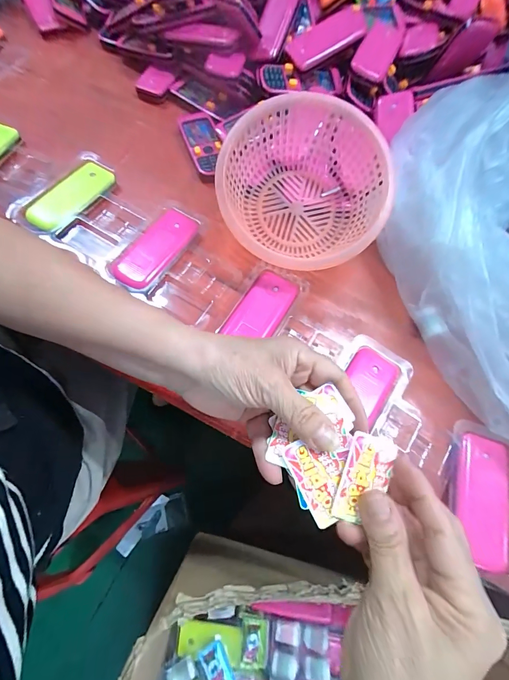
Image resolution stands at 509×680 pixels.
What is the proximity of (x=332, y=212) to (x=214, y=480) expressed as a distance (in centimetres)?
75.7

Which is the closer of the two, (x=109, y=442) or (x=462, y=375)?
(x=462, y=375)

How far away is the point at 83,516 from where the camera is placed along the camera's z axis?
1.282 ft

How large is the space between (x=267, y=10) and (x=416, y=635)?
1.922 feet

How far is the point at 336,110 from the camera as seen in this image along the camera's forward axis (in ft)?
1.02

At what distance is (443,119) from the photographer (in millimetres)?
327

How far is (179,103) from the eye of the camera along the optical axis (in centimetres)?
42.7

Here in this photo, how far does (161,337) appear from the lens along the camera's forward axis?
20.7cm

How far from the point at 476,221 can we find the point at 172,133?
354 mm

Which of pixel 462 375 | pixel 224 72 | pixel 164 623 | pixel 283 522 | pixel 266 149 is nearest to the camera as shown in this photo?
pixel 164 623

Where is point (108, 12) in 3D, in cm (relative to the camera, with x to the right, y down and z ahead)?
(-19.8, -44.3, 42.9)

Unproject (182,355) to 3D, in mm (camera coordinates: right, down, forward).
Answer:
(-46, 10, 204)

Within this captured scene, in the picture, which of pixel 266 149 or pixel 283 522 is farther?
pixel 283 522

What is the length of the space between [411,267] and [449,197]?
68 millimetres

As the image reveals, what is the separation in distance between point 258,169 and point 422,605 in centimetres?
39.2

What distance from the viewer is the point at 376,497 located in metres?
0.19

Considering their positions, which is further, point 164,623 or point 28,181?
point 28,181

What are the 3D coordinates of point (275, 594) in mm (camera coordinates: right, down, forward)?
(18, 216, 270)

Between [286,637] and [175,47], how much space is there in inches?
29.40

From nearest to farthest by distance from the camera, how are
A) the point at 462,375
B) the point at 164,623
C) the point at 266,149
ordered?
the point at 164,623, the point at 462,375, the point at 266,149

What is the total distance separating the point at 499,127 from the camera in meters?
0.30

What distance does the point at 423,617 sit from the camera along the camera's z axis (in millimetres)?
153

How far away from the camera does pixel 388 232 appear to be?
0.33 m
